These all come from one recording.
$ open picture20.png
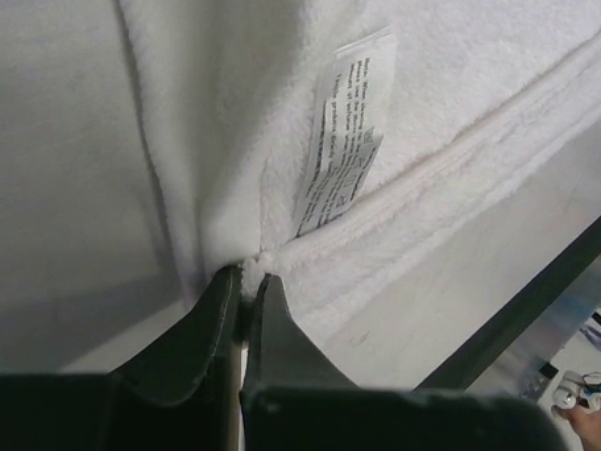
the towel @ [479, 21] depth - 18.7 cm
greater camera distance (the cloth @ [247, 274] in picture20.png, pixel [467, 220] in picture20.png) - Pixel [467, 220] in picture20.png
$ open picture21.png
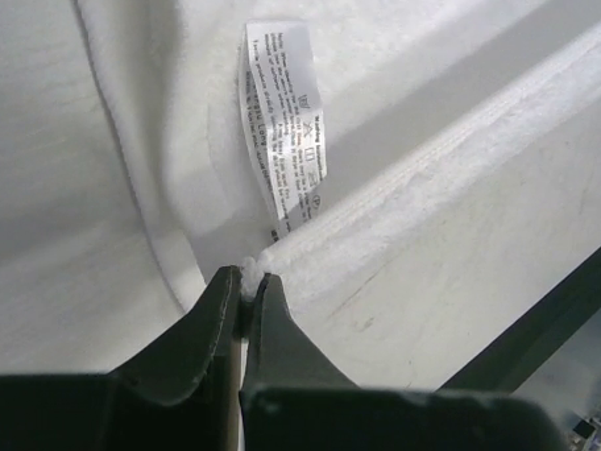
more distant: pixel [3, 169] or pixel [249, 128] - Pixel [249, 128]
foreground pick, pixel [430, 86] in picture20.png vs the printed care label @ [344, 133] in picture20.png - The printed care label @ [344, 133] in picture20.png
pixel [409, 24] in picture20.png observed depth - 15.9 cm
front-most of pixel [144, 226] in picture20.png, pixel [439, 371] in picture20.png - Pixel [144, 226] in picture20.png
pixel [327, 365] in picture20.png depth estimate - 8.4 cm
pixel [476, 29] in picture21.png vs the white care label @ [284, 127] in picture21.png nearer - The white care label @ [284, 127] in picture21.png
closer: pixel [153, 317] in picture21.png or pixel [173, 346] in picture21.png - Pixel [173, 346] in picture21.png
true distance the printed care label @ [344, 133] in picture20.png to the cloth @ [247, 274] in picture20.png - 5.1 cm
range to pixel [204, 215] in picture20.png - 13.1 cm
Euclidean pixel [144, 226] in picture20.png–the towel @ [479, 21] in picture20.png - 14.0 cm
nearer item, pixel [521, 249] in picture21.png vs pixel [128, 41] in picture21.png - Pixel [128, 41] in picture21.png
